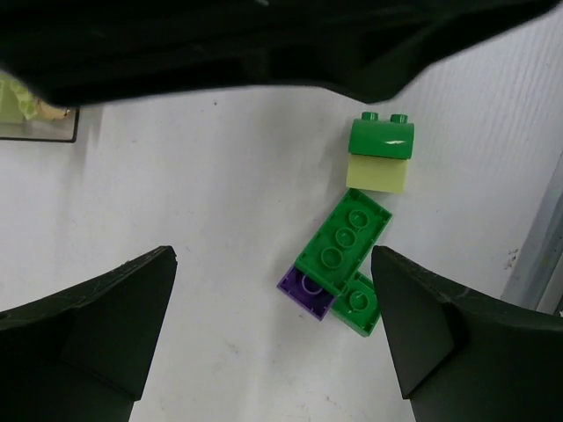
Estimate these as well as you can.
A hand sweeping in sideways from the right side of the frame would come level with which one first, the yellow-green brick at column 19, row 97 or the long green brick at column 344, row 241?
the long green brick

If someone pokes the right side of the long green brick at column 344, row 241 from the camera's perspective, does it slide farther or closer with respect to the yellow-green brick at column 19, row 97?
closer

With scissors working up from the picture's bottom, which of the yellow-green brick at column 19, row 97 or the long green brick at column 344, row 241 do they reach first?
the long green brick

